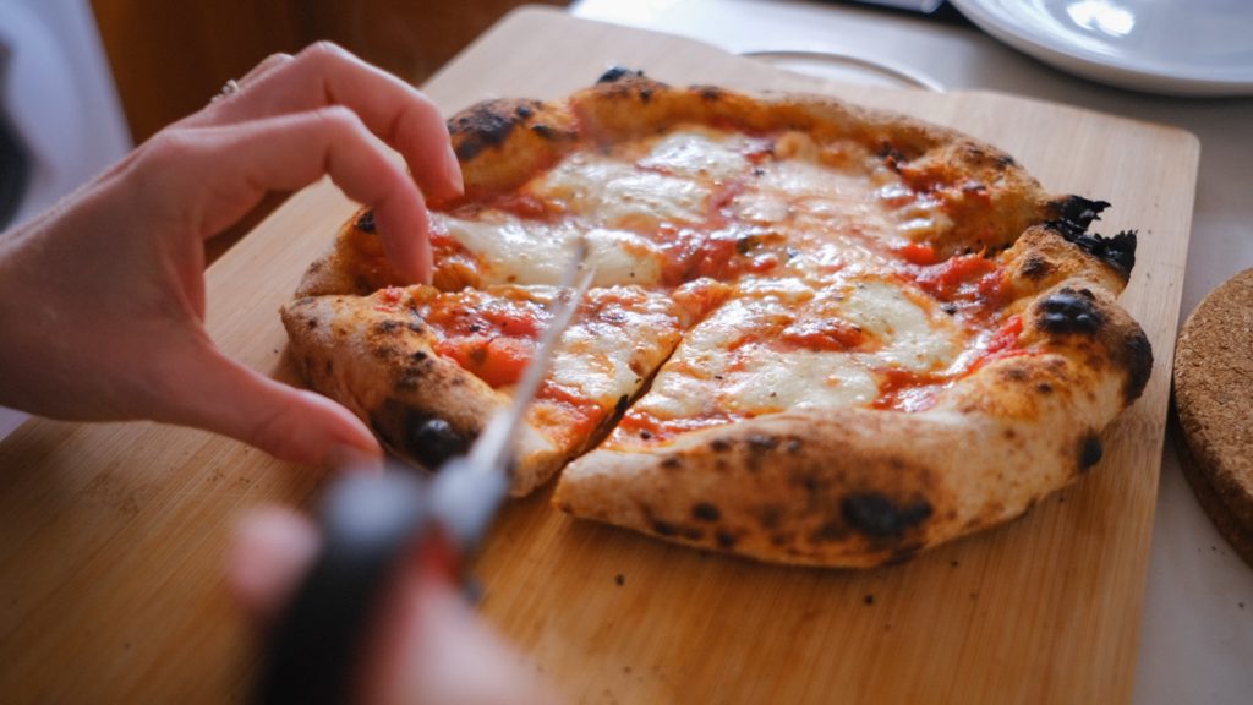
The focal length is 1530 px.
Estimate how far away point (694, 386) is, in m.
0.47
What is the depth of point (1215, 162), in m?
0.64
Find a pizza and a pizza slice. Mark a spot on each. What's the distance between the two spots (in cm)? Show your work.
Pizza: pixel (745, 320), depth: about 49.6 cm
Pizza slice: pixel (875, 406), depth: about 45.6 cm
Difference across the image: about 4.4 cm
Depth difference = 49.6 - 45.6 = 4.0 cm
Straight-line distance = sqrt(difference across the image^2 + depth difference^2) = sqrt(4.4^2 + 4.0^2) = 5.9 cm
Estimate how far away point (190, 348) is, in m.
0.40
